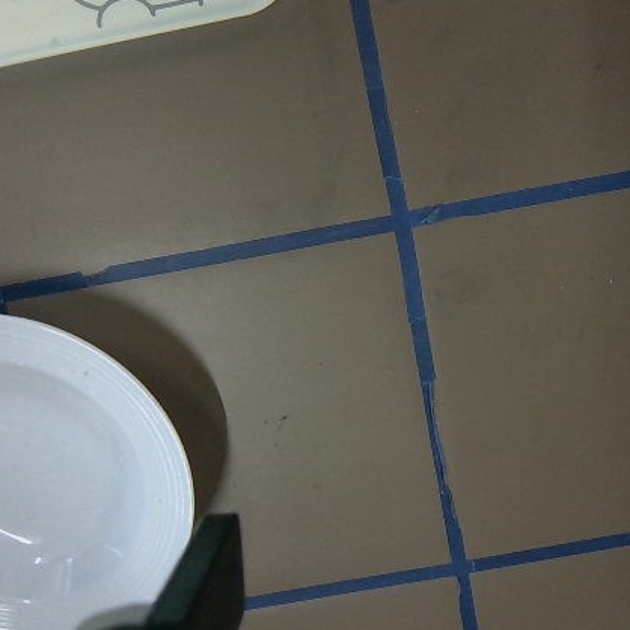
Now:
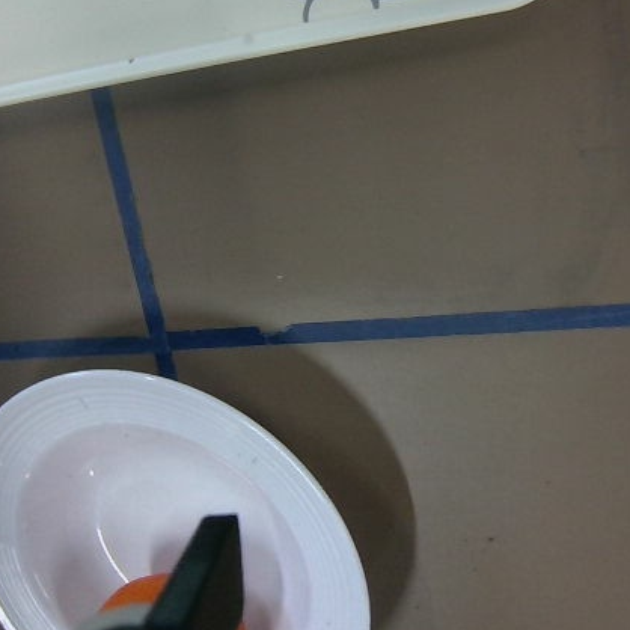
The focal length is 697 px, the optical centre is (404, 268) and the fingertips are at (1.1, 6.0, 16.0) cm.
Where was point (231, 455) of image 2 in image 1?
[65, 373]
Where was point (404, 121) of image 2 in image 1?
[183, 99]
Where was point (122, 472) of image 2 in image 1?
out of view
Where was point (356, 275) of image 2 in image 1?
[157, 221]
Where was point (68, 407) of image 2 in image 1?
out of view
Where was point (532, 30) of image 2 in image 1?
[269, 30]
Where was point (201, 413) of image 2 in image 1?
[36, 340]
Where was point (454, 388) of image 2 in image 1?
[243, 301]
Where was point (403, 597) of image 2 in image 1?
[222, 479]
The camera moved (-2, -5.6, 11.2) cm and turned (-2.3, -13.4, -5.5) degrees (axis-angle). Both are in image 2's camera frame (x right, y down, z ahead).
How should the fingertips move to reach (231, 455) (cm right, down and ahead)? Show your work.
Same point in image 1: (65, 373)
Lens distortion: small
Corrected for the turn = (65, 373) rotated by (2.3, 13.4, 5.5) degrees = (244, 315)
Shift in y = 315 - 455 = -140 px
Pixels from centre = 315 - 268 = 47 px
Depth = (focal length * move down - pixels from centre * move ahead) / shift = (697 * (-5.6) - 47 * 11.2) / (-140) = (-3903.2 - 526.4) / (-140) = -4429.6 / (-140) = 31.6 cm
Right of the camera = (x - centre x) * depth / focal length = (231 - 404) * 31.6 / 697 = -7.8 cm
Down from the camera = (y - centre y) * depth / focal length = (455 - 268) * 31.6 / 697 = 8.5 cm
From the fingertips = (right, down, depth) - fingertips = (-7.8, 8.5, 31.6) - (1.1, 6.0, 16.0) = (-8.9, 2.5, 15.6) cm
Between the fingers? no
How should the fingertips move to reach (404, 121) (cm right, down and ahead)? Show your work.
Same point in image 1: (183, 99)
Lens distortion: small
Corrected for the turn = (183, 99) rotated by (2.3, 13.4, 5.5) degrees = (369, 65)
Shift in y = 65 - 121 = -56 px
Pixels from centre = 65 - 268 = -203 px
Depth = (focal length * move down - pixels from centre * move ahead) / shift = (697 * (-5.6) - (-203) * 11.2) / (-56) = (-3903.2 - (-2273.6)) / (-56) = -1629.6 / (-56) = 29.1 cm
Right of the camera = (x - centre x) * depth / focal length = (404 - 404) * 29.1 / 697 = 0.0 cm
Down from the camera = (y - centre y) * depth / focal length = (121 - 268) * 29.1 / 697 = -6.1 cm
From the fingertips = (right, down, depth) - fingertips = (0.0, -6.1, 29.1) - (1.1, 6.0, 16.0) = (-1.1, -12.1, 13.1) cm
Between the fingers? no
